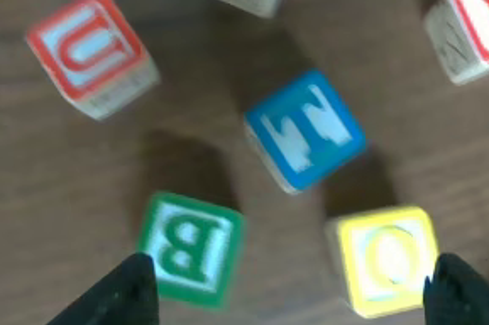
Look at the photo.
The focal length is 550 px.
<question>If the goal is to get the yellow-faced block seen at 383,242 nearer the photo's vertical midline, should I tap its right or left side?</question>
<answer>right</answer>
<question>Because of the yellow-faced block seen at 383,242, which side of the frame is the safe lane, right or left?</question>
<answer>left</answer>
